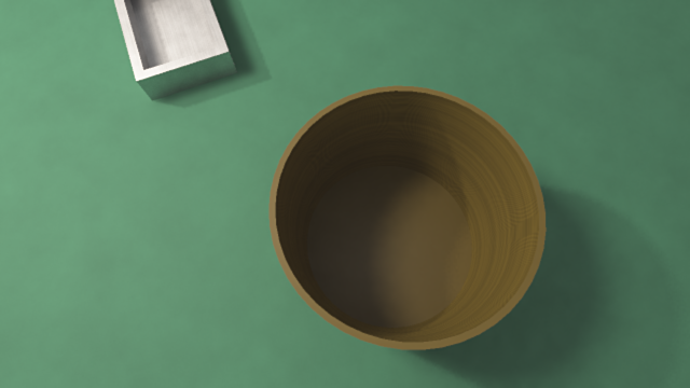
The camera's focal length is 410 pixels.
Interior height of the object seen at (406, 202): 0.103 meters
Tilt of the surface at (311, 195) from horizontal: 84 degrees
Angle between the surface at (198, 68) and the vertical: 0 degrees
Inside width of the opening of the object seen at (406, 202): 0.161 meters
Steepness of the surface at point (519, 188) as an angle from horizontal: 85 degrees
